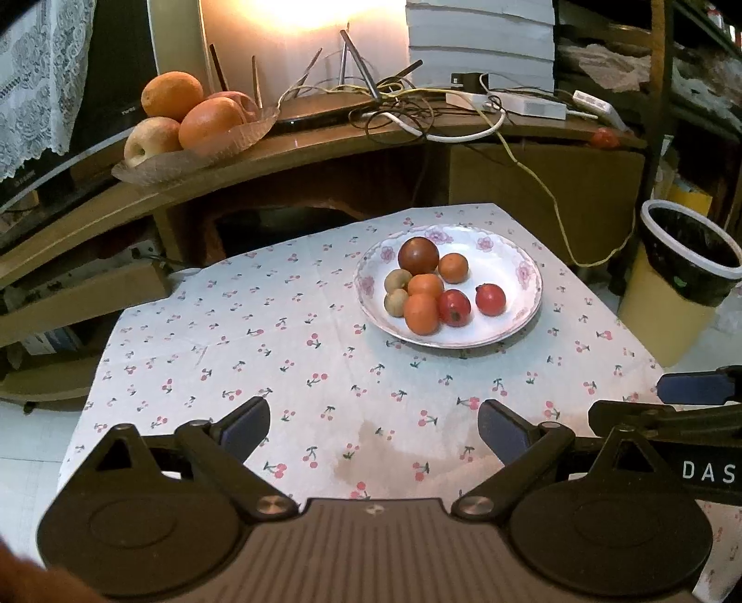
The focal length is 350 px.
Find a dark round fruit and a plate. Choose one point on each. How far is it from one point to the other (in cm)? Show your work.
Dark round fruit: pixel (418, 255), depth ≈ 33.0 cm
Plate: pixel (519, 274), depth ≈ 32.2 cm
Difference across the image ≈ 10.3 cm
Depth difference = 33.0 - 32.2 = 0.8 cm
Straight-line distance = √(difference across the image² + depth difference²) = √(10.3² + 0.8²) = 10.3 cm
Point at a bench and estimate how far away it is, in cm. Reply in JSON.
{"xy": [260, 334], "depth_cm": 33.1}
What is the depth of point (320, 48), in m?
0.562
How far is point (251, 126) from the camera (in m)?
0.329
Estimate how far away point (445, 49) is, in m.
0.567
